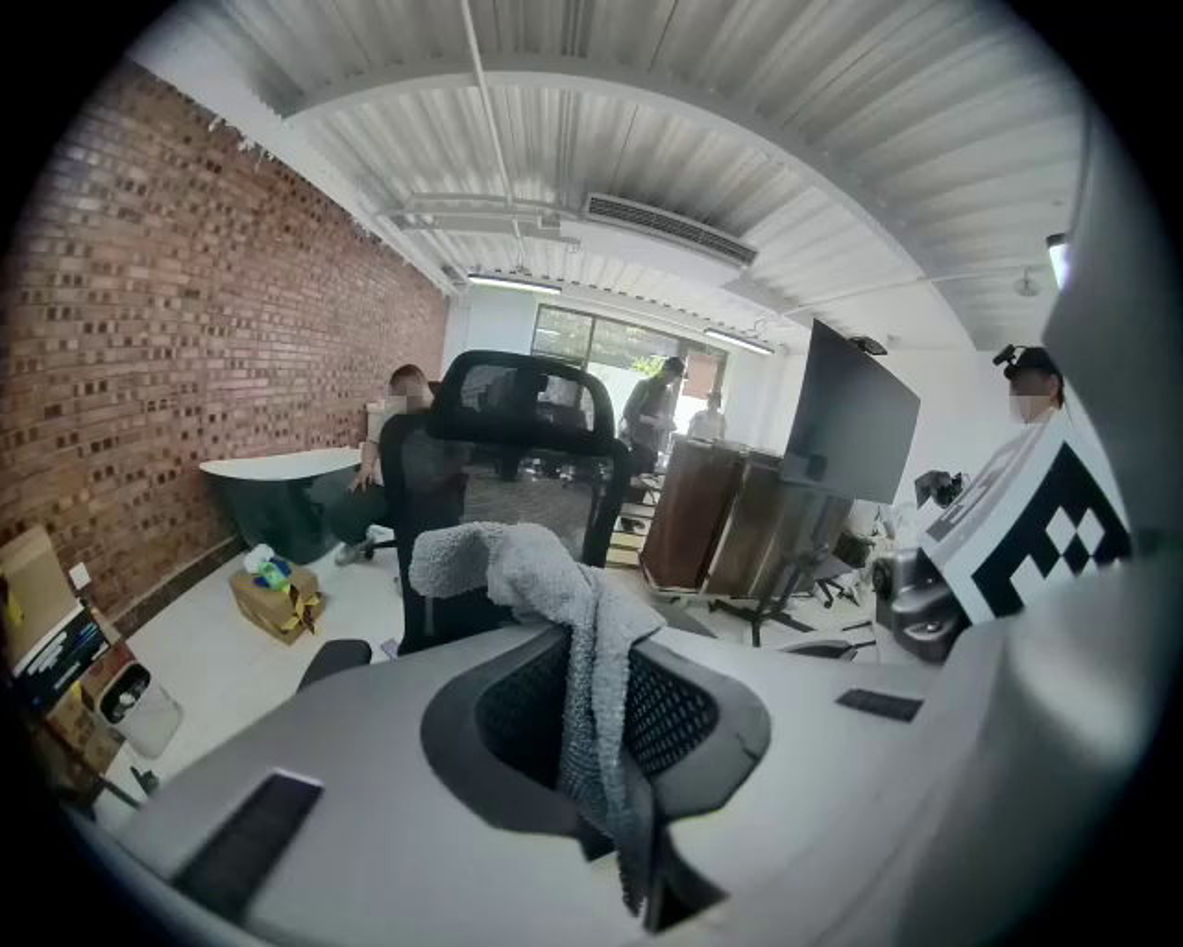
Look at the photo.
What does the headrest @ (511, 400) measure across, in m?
Approx. 0.157 metres.
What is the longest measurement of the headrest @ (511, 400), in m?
Approx. 0.298 metres.
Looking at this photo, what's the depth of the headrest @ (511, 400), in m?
Approx. 0.450 metres.
